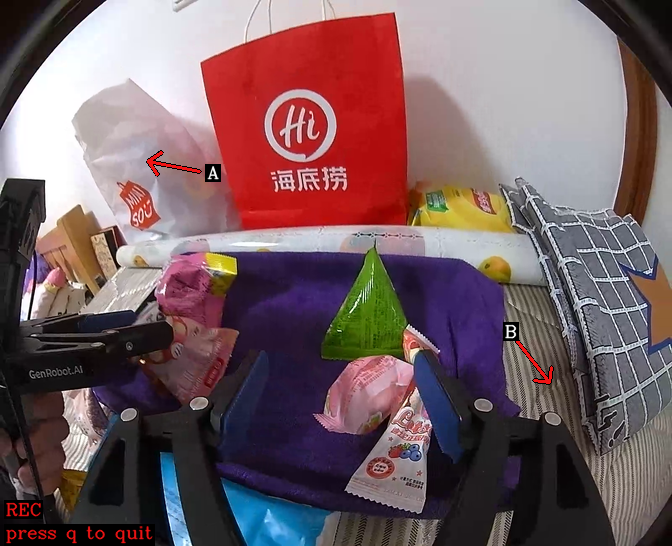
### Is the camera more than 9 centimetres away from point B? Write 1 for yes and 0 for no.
1

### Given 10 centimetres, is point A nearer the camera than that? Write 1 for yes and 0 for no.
0

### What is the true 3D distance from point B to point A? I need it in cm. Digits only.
51

